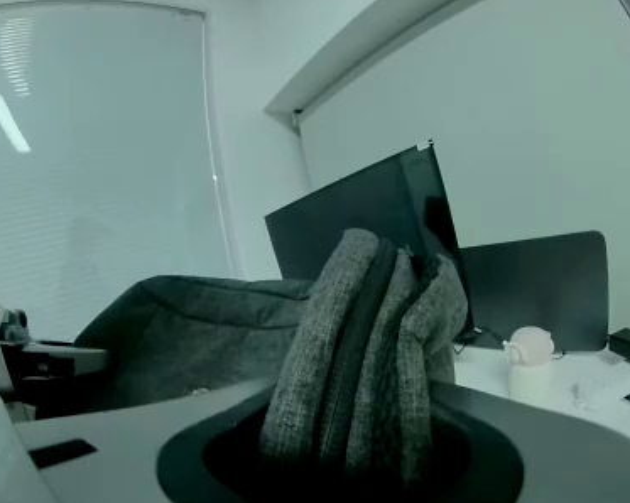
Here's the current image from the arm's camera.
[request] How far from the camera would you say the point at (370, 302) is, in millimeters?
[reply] 88 millimeters
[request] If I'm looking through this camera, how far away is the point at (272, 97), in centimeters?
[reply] 105.7 centimeters
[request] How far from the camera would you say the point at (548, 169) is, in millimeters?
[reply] 456 millimeters
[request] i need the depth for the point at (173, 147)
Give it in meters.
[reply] 0.935 meters
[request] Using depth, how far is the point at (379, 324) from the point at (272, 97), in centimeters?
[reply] 123.2 centimeters
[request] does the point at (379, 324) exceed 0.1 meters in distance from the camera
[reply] No
